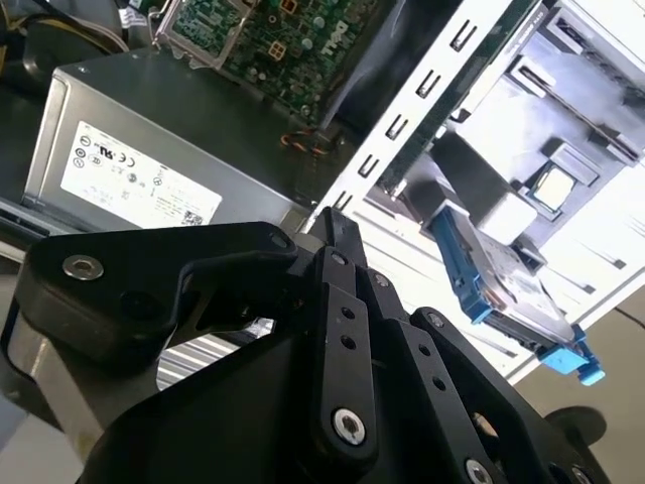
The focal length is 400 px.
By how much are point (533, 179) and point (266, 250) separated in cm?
34.0

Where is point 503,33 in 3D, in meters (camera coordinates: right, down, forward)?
(0.113, -0.129, 0.245)

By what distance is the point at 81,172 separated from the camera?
211 mm

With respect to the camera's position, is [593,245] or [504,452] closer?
[504,452]

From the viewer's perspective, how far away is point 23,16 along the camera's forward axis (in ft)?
0.950

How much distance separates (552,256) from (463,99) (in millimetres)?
247

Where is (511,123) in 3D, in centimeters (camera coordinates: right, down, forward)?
(16.3, -10.1, 33.9)

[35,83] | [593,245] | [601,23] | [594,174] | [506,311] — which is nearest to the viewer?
[506,311]

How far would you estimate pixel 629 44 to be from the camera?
0.313 metres

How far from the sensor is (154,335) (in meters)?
0.067

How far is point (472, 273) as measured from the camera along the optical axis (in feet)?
0.900

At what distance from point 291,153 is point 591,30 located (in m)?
0.251

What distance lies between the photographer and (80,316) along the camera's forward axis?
0.210 feet

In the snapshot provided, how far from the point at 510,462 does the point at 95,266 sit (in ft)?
0.297

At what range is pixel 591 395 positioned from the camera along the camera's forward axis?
1791 mm

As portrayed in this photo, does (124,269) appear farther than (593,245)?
No

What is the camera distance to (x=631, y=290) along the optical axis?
438 mm

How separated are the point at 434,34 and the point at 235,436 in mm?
169

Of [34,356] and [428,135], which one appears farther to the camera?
[428,135]

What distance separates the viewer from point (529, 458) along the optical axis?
77mm

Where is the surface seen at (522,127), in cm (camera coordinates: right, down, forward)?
(17.3, -9.8, 34.1)

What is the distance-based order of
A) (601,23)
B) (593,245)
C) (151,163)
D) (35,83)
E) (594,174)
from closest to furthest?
(151,163) < (601,23) < (35,83) < (594,174) < (593,245)

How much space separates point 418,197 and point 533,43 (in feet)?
0.492
